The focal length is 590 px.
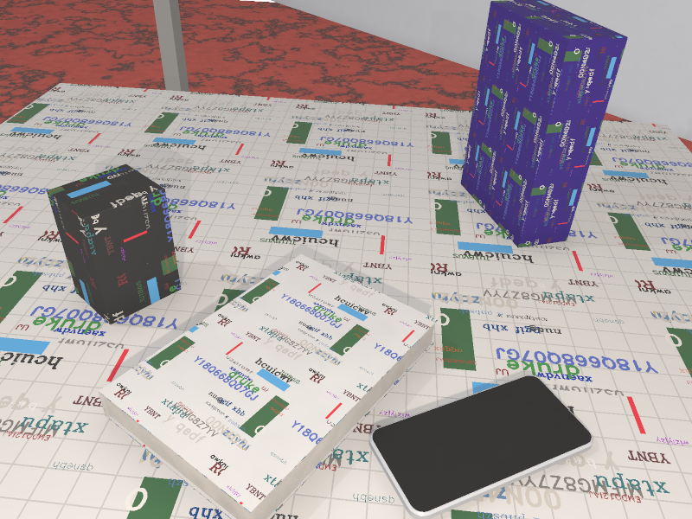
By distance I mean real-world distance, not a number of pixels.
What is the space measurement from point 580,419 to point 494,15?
16.92 inches

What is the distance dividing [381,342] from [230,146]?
1.530 ft

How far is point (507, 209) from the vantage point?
2.204ft

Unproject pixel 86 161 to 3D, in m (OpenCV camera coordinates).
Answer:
(-0.346, -0.131, 0.795)

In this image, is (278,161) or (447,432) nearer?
(447,432)

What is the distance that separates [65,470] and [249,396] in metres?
0.14

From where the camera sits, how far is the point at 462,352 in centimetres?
52.4

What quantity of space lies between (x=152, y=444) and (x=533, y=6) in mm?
563

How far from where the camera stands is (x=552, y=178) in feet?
2.02

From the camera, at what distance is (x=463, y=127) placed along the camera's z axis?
93.2 centimetres

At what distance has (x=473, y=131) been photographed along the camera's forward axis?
725 millimetres

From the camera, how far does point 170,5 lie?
2.62 meters

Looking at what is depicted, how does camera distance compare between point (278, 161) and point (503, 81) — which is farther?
point (278, 161)

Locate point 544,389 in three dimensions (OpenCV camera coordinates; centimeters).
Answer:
(16.0, 10.5, 48.0)

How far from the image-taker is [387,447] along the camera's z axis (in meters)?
0.43

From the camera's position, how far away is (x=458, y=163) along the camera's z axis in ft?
2.71

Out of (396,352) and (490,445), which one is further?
(396,352)

